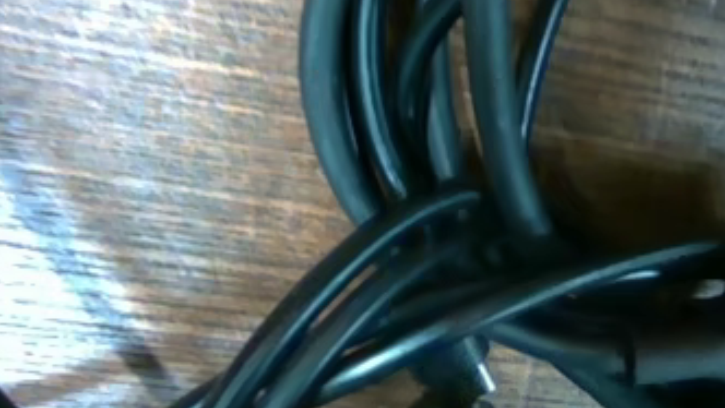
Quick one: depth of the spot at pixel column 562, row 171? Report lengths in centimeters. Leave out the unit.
8.6

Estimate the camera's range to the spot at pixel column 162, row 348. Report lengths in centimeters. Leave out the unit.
9.6

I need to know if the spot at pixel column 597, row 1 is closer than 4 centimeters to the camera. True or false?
false

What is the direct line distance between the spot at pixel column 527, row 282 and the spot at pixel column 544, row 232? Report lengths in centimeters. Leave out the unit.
0.6

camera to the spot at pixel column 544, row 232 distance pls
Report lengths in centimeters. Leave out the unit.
7.5

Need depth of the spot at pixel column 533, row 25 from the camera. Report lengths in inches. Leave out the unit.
3.1

